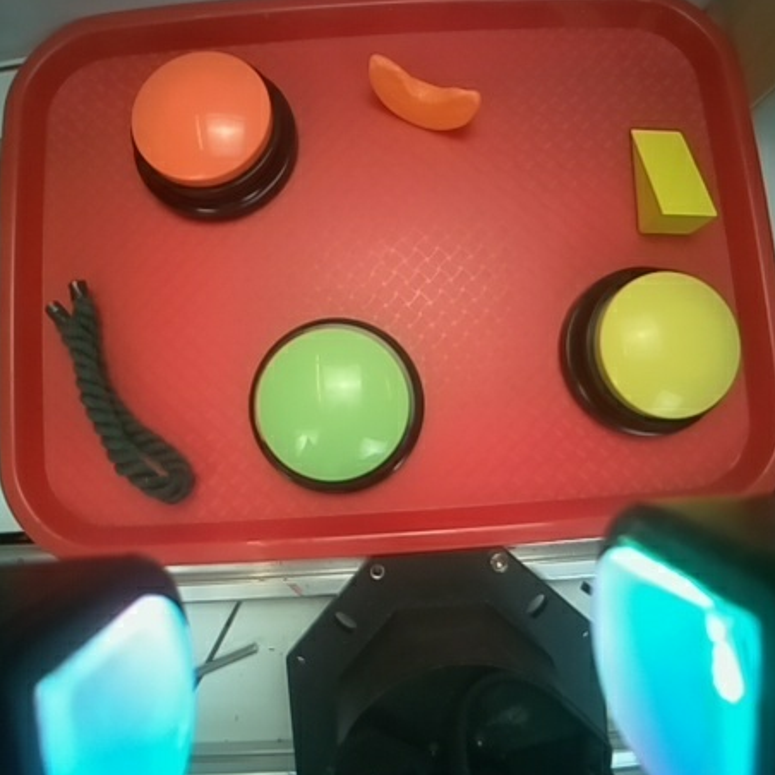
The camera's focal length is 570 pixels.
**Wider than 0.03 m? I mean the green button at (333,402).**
Yes.

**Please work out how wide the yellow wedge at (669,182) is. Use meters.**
0.036 m wide.

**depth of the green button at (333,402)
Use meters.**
I'd say 0.258 m.

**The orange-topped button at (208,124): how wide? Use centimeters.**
Somewhere near 6.8 cm.

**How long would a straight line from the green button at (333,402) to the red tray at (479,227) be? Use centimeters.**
About 12.1 cm, straight-line.

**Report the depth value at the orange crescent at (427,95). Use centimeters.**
28.0 cm or so.

